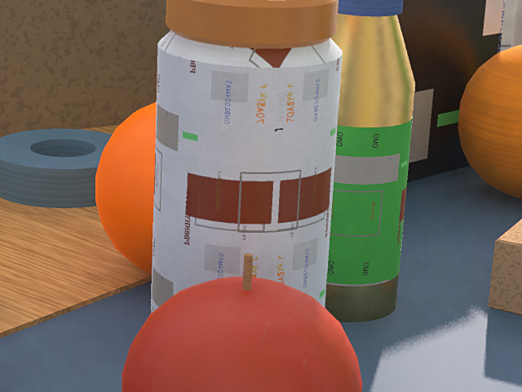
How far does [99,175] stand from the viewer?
536 mm

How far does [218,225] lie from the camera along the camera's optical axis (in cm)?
43.2

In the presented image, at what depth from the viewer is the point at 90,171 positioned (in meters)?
0.631

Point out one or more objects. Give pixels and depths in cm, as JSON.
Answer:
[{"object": "jar", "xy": [245, 143], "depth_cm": 42.3}]

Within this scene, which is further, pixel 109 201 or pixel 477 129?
pixel 477 129

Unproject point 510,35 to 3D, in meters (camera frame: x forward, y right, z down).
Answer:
(0.891, 0.164, -0.105)

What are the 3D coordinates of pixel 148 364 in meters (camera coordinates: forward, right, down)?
(0.370, -0.031, 0.046)

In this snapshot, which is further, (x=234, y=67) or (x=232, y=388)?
(x=234, y=67)

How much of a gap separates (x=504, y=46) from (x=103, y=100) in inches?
11.05

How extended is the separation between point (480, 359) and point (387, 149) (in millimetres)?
85

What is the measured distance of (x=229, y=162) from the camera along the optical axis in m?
0.425

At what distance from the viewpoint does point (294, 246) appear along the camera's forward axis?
0.439 meters

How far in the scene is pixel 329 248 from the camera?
517mm

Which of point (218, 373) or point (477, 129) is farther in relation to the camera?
point (477, 129)

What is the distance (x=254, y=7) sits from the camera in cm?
41.2

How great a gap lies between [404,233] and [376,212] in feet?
0.386

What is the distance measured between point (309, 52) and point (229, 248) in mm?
67

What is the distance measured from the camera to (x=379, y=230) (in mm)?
517
